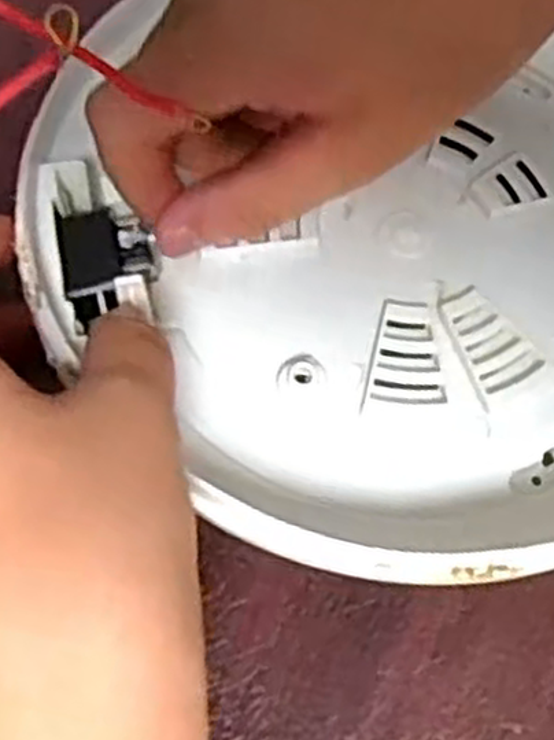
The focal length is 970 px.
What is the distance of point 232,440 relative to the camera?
0.252 m

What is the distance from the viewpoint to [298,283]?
270 millimetres

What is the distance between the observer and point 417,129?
0.749ft

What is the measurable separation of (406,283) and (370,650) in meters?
0.095

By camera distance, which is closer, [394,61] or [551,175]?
[394,61]

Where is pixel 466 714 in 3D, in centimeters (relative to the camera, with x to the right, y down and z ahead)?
(4.5, 7.8, 23.8)

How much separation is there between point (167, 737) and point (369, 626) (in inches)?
3.95

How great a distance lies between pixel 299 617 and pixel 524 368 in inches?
3.34

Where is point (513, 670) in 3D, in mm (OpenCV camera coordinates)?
(57, 71, 242)

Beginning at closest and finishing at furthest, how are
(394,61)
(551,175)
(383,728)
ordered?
1. (394,61)
2. (383,728)
3. (551,175)

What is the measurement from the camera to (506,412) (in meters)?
0.255

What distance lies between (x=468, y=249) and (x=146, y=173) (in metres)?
0.097

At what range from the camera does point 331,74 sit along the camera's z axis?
211 millimetres

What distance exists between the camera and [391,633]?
0.806 feet

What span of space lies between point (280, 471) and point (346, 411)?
23mm

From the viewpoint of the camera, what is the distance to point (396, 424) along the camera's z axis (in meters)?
0.252

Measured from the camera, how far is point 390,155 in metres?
0.232

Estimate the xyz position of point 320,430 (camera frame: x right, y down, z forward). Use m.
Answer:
(0.012, 0.014, 0.252)

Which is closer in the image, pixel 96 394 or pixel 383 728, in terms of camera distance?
pixel 96 394

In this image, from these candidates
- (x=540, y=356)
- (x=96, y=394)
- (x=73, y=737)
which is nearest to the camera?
(x=73, y=737)

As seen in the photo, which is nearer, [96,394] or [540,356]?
[96,394]

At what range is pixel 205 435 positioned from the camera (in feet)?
0.831

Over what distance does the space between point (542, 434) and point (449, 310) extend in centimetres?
4.1
